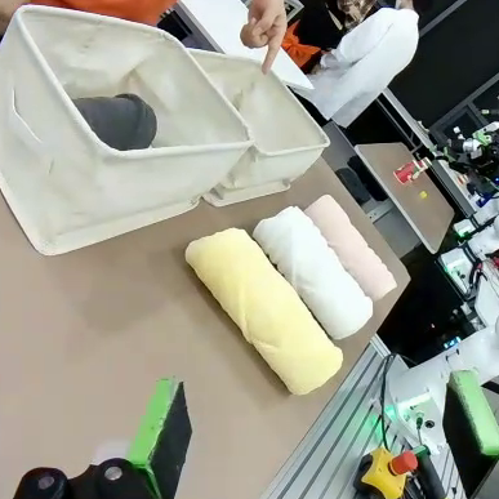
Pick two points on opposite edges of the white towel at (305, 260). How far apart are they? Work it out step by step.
Physical size ~ 20.3 cm
Opposite edges: (273, 217), (358, 329)
Apparent size = sqrt((358 - 273)**2 + (329 - 217)**2) = 141 px
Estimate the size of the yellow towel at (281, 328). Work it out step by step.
Physical size ~ 21.4 cm
Opposite edges: (210, 236), (323, 383)
Apparent size = sqrt((323 - 210)**2 + (383 - 236)**2) = 185 px
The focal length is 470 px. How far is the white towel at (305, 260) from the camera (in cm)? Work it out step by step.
Depth = focal length * physical size / apparent size = 470 * 20.3 / 141 = 67.7 cm
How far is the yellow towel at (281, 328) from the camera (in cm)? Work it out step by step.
Depth = focal length * physical size / apparent size = 470 * 21.4 / 185 = 54.4 cm
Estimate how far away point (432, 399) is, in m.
0.97
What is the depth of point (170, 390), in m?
0.13
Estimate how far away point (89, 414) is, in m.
0.35
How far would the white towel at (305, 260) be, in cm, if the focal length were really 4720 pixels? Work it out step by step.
Depth = focal length * physical size / apparent size = 4720 * 20.3 / 141 = 679.5 cm
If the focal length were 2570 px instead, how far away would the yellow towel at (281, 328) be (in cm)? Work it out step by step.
Depth = focal length * physical size / apparent size = 2570 * 21.4 / 185 = 297.3 cm
